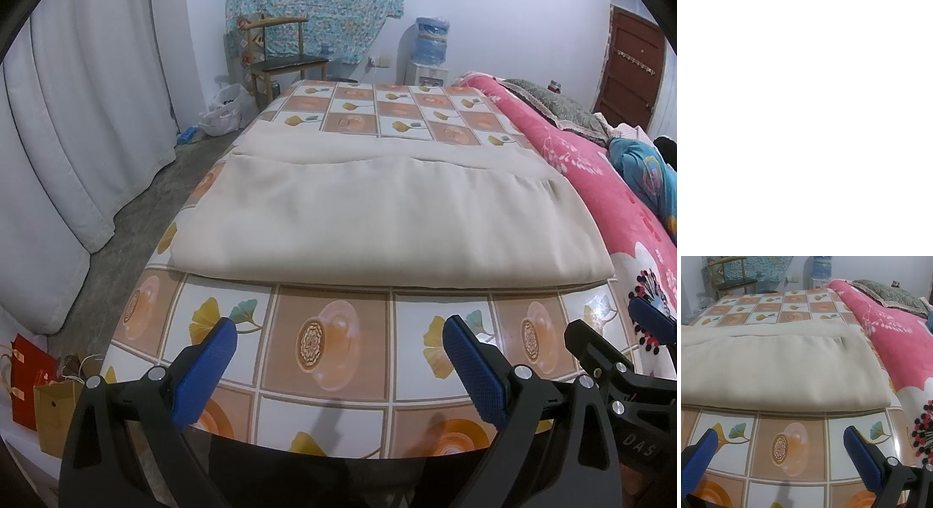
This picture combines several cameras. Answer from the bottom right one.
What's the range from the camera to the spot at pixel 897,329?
393 mm

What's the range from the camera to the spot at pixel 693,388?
192 mm

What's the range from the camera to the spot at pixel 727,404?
198 mm

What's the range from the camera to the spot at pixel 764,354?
244 mm

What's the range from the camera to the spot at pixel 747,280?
1306 mm

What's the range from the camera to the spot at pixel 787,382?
214 mm

